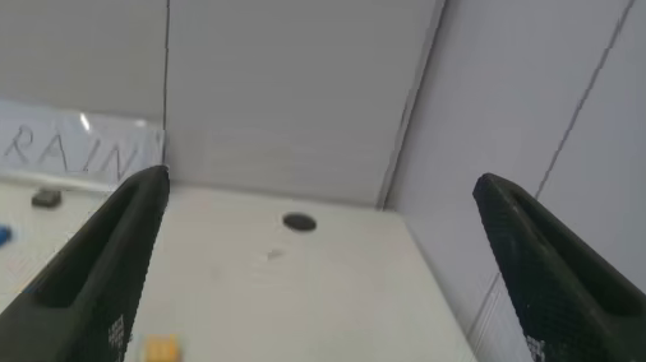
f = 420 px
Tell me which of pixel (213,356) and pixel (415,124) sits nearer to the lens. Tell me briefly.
Pixel (213,356) is in front.

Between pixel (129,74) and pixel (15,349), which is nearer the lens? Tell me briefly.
That would be pixel (15,349).

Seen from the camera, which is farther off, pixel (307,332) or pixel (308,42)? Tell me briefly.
That's pixel (308,42).

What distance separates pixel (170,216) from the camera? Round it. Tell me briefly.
I'd say 63 cm.

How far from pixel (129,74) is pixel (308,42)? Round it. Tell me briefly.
They're about 29 cm apart.

